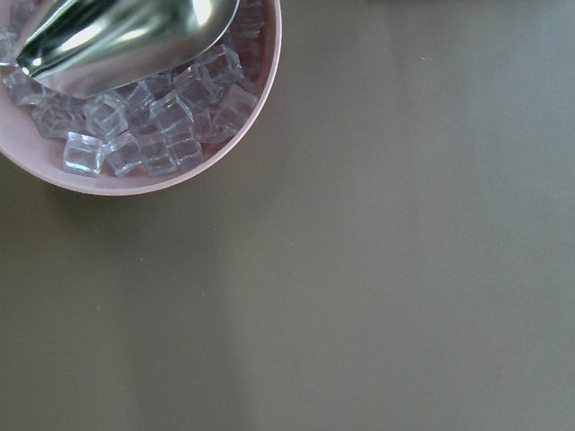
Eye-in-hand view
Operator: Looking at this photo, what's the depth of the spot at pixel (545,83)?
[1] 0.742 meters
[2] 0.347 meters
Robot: 2
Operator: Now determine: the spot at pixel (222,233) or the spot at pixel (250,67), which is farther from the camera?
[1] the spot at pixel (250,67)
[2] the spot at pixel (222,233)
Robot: 2
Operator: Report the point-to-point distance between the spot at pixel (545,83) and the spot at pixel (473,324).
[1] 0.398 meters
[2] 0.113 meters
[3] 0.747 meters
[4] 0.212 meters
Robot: 4
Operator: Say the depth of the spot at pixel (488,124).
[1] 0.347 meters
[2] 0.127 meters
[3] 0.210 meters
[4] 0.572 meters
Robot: 1
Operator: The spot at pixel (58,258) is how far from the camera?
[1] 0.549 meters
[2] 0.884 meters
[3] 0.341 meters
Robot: 3
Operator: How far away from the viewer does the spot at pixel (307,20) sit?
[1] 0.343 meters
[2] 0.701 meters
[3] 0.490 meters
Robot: 1
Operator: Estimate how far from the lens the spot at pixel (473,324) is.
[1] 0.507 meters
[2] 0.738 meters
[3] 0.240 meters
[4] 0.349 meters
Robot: 4
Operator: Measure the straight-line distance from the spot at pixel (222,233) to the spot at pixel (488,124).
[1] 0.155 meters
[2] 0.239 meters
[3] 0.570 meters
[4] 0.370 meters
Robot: 2
